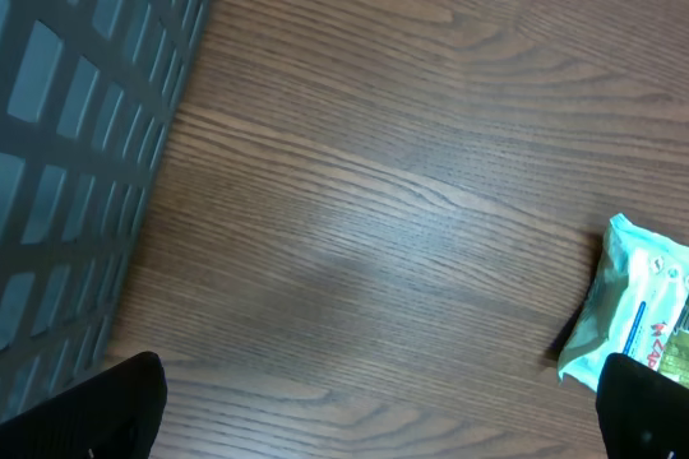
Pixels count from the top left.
- fingertip line-up move for the basket at column 52, row 166: Left by 10.3 cm and up by 3.3 cm
- sideways offset of the teal packet at column 634, row 313 from fingertips: Right by 18.0 cm
- tool tip to the teal packet at column 634, row 313 along axis: 16.0 cm
